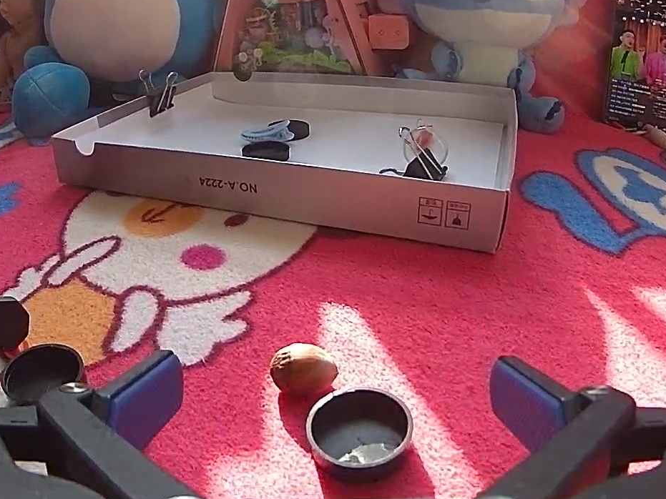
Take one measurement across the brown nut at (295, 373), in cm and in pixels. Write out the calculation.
True span ≈ 2.1 cm
Edge pixels: (275, 384), (330, 357)
Span in the image = √((330 − 275)² + (384 − 357)²) = 61 px
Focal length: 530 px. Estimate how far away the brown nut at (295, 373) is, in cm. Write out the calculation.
Distance = focal length × true span ÷ span in the image = 530 × 2.1 ÷ 61 = 18.2 cm
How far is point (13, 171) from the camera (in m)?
0.364
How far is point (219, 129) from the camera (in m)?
0.430
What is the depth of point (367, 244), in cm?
26.9
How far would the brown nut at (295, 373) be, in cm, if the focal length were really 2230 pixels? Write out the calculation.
Distance = focal length × true span ÷ span in the image = 2230 × 2.1 ÷ 61 = 76.8 cm
